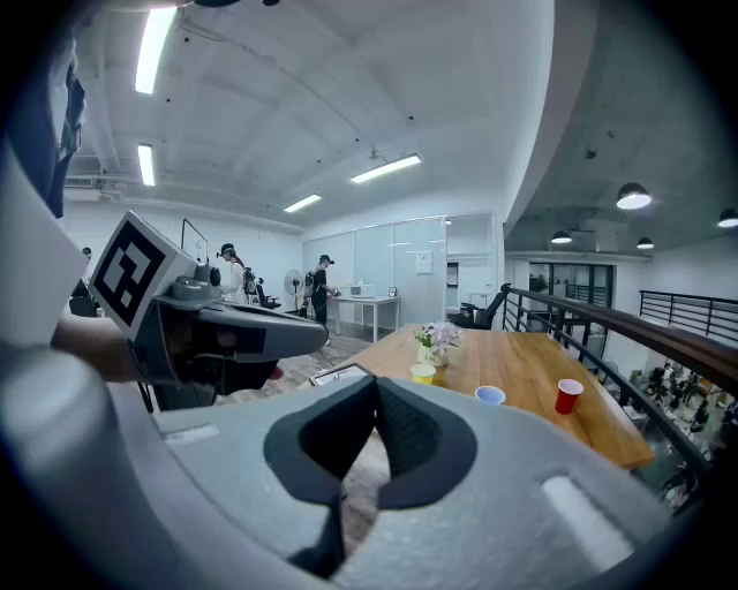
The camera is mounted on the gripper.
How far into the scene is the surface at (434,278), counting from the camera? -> approximately 132.3 in
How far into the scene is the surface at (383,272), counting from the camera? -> approximately 154.7 in
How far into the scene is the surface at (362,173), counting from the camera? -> approximately 101.7 in
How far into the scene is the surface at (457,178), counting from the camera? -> approximately 113.4 in
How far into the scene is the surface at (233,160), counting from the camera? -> approximately 103.1 in
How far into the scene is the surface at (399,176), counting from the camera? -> approximately 127.0 in
